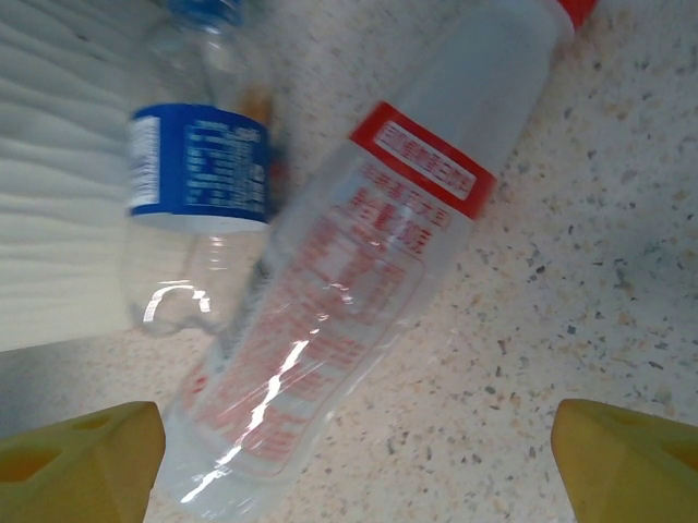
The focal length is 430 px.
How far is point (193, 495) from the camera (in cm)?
13.5
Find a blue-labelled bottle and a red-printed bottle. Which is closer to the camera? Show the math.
Blue-labelled bottle: pixel (195, 185), depth ≈ 15.9 cm
Red-printed bottle: pixel (350, 271), depth ≈ 11.6 cm
Compare the depths: 11.6 < 15.9
Closer to the camera: red-printed bottle
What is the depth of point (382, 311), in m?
0.12
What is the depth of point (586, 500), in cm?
8.2
